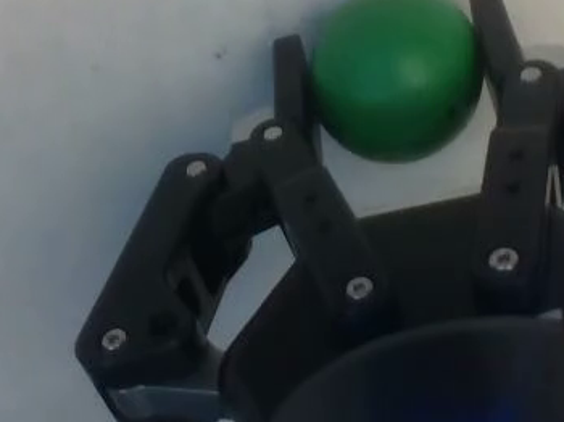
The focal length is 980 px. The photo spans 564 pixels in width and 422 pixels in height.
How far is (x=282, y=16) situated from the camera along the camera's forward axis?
0.858ft

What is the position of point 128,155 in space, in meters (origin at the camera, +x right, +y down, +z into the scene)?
(-0.044, -0.016, 0.282)

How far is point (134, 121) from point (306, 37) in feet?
0.18

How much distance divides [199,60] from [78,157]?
1.82 inches

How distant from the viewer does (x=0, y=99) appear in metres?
0.27

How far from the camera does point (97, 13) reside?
0.835ft

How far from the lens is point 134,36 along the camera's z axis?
26.0 cm

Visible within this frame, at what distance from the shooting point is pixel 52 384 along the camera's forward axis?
33.6cm

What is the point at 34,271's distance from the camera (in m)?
0.30

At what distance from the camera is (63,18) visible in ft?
0.83

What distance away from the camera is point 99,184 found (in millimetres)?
287

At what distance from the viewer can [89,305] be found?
316 millimetres

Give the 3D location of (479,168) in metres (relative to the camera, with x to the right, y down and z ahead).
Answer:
(0.061, -0.013, 0.301)

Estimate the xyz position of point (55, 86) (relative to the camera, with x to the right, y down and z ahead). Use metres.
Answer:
(-0.061, -0.034, 0.266)
